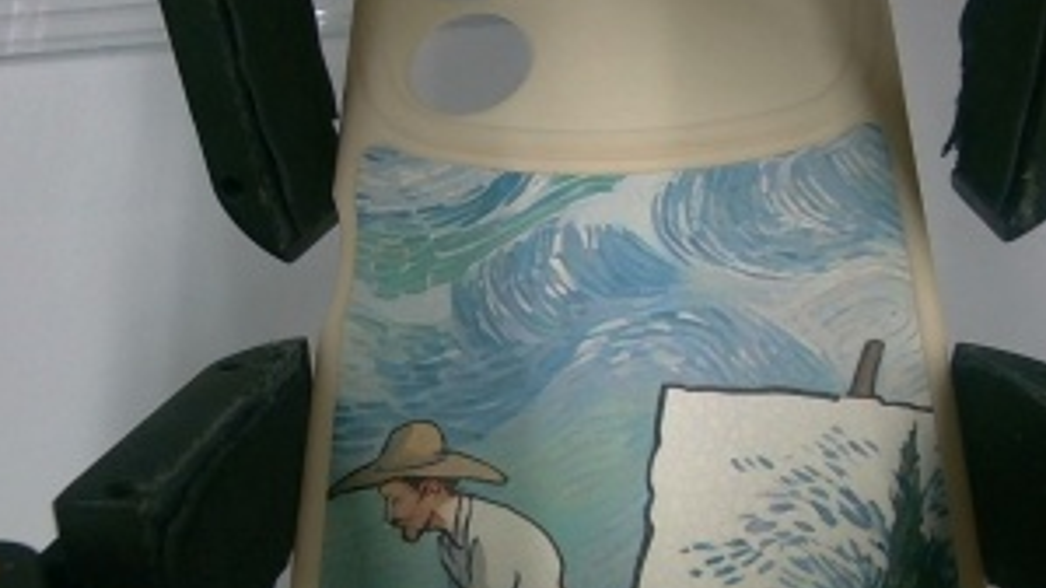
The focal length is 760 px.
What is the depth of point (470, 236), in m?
0.087
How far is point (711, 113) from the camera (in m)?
0.093
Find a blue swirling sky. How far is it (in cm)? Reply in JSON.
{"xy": [561, 292], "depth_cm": 8.5}
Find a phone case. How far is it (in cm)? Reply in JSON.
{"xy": [638, 551], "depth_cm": 7.6}
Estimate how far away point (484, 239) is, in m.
0.087
